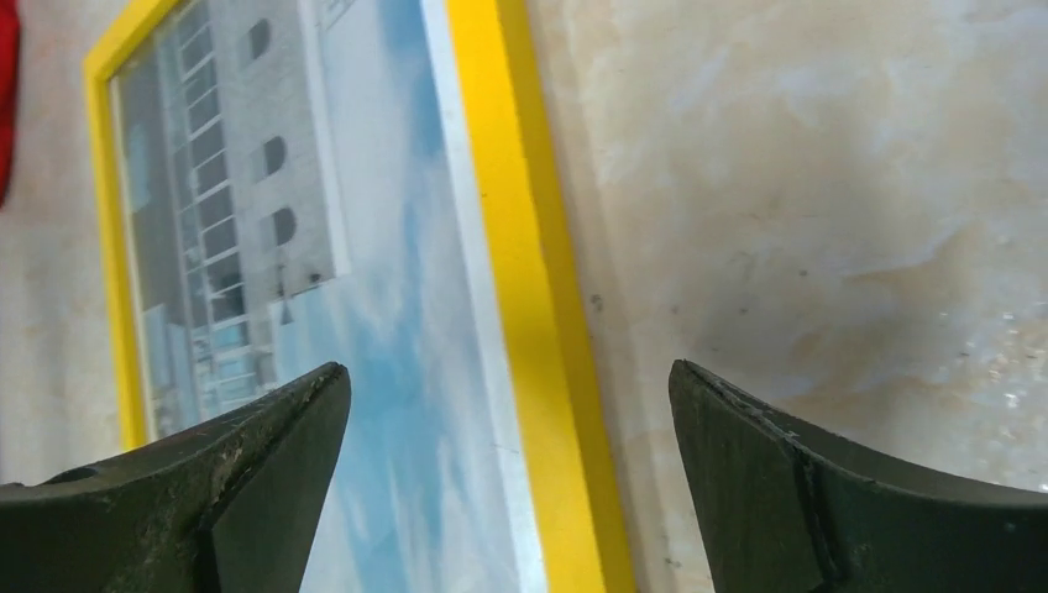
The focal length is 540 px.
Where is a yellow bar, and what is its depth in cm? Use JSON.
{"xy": [529, 241], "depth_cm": 16.5}
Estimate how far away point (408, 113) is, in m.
0.208
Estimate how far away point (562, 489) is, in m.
0.161
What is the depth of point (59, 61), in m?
0.452
